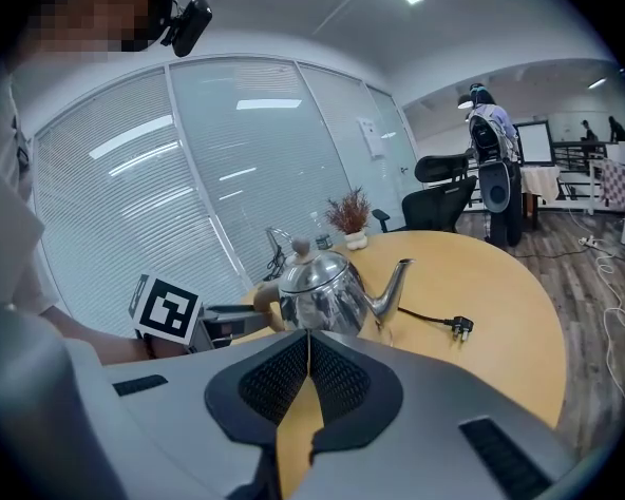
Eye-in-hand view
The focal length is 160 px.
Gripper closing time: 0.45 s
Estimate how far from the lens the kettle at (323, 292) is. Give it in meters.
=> 0.165
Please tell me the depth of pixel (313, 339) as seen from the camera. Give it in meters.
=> 0.096
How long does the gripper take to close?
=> 0.45 s
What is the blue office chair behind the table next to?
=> The office chair behind the table is black, not blue, and it is next to the glass wall.
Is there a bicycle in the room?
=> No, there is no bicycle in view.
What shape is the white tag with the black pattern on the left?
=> The tag is square.
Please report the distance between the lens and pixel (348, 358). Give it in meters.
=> 0.070
